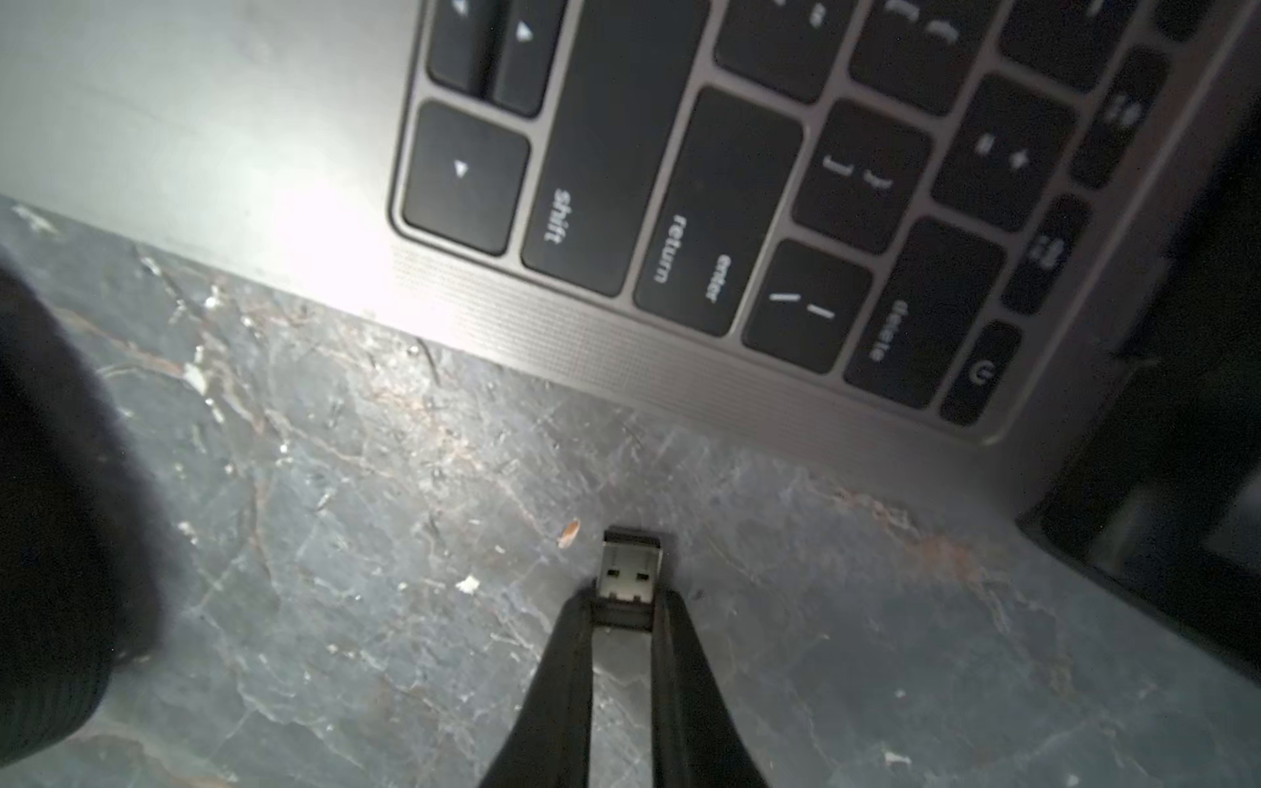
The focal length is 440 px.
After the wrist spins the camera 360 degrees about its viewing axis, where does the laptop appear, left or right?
left
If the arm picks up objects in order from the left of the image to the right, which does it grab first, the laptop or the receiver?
the laptop
